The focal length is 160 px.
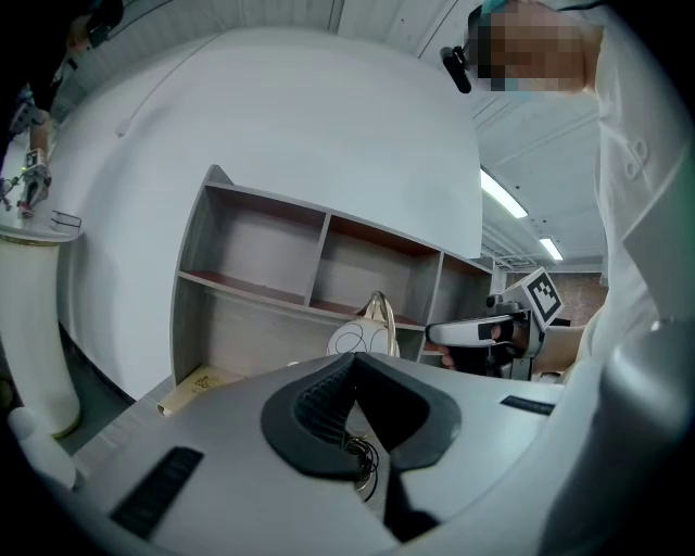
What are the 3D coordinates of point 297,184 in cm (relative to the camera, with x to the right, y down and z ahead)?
(-16.5, -29.1, 46.6)

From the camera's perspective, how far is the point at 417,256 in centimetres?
51.6

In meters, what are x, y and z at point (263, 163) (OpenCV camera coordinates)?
(-0.283, -0.373, 0.443)

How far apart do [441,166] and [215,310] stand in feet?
3.312

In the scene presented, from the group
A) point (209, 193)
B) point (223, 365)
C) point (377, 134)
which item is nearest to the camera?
point (209, 193)

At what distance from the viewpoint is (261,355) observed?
1.423 ft

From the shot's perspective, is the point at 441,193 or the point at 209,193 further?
the point at 441,193

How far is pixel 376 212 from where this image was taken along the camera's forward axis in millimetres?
518

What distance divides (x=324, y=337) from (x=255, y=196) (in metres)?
0.417

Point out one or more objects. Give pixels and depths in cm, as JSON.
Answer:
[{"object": "globe", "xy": [362, 337], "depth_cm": 25.5}]

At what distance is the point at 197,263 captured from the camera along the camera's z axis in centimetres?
33.2

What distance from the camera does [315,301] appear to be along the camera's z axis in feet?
1.405

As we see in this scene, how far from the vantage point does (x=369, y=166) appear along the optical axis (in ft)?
1.688

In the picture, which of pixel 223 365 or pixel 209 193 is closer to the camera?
pixel 209 193

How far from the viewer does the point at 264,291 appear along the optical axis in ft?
1.220

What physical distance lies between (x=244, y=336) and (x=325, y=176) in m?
0.557

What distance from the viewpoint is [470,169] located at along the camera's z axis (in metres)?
0.637

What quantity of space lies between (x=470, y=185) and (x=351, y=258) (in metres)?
0.717
